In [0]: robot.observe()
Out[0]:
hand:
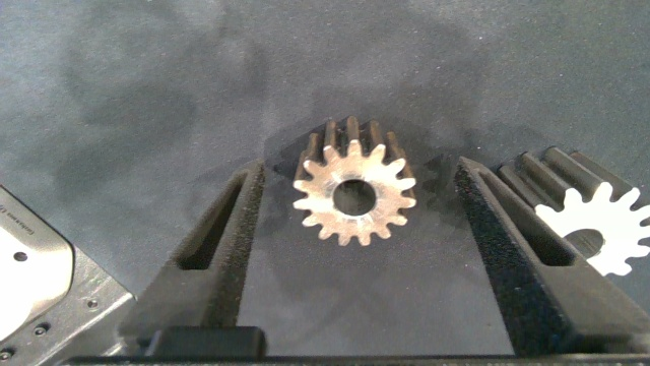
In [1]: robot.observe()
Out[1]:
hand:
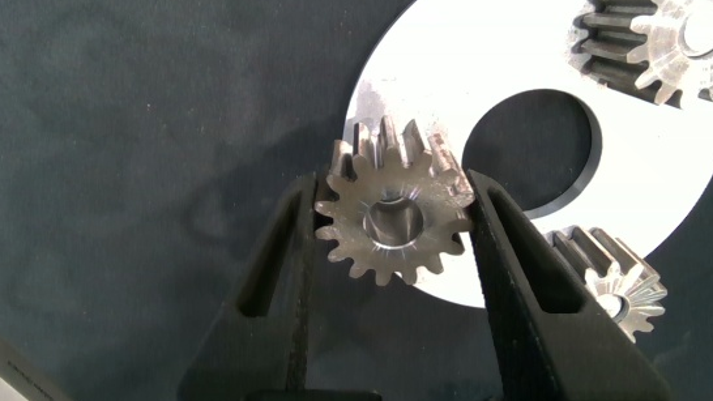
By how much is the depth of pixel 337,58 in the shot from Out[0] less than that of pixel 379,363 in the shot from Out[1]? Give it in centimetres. 9.3 cm.
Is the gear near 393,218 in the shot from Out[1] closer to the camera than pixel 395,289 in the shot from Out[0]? Yes.
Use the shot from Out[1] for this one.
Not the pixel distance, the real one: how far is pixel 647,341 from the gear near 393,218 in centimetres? 16.8 cm.
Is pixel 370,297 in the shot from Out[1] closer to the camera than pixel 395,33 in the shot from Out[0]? No.
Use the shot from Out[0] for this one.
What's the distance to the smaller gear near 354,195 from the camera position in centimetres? 12.1 cm.
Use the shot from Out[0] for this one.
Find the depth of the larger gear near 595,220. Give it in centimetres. 10.8 cm.
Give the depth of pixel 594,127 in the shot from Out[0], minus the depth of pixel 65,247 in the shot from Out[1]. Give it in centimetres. -5.6 cm.
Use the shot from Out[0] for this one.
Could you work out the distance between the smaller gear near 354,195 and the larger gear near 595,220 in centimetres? 8.0 cm.
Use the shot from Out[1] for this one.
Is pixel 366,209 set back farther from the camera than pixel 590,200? No.
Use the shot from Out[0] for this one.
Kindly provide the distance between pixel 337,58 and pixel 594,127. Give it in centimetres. 10.0 cm.
